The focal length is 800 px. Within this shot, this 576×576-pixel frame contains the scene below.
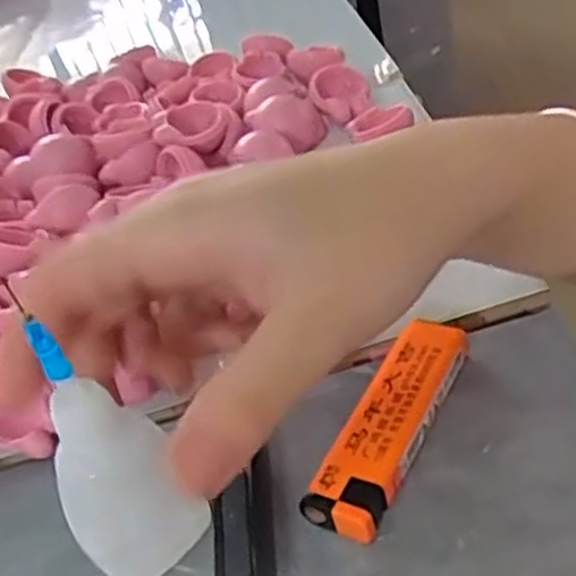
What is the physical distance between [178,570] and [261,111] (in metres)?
0.226

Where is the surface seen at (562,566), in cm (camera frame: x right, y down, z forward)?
(7.4, 7.5, 20.6)

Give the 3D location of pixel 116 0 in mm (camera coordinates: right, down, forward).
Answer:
(-296, -498, 1470)

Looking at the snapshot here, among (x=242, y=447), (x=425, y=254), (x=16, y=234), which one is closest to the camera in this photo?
(x=242, y=447)

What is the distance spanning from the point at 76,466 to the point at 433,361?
115 millimetres

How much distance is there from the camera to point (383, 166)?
0.726ft

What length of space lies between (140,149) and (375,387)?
18.3 cm

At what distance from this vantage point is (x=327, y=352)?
20.5cm

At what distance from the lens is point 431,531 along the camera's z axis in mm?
224

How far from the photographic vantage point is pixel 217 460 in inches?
7.52

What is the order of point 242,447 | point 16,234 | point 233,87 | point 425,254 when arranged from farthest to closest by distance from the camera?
point 233,87 > point 16,234 > point 425,254 > point 242,447

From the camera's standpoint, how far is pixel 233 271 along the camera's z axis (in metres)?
0.205

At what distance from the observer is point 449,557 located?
216 mm

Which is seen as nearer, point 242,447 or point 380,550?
point 242,447

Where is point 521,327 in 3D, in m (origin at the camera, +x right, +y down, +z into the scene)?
(0.082, 0.014, 0.278)

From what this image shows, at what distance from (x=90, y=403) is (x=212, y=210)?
0.187 feet

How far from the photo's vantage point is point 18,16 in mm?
797

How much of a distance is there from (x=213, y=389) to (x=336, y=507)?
0.186ft

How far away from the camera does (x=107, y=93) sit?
17.41 inches

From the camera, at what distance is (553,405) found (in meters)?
0.247

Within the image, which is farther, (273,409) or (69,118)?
(69,118)

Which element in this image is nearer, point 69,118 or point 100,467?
point 100,467

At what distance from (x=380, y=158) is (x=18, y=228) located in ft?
0.612
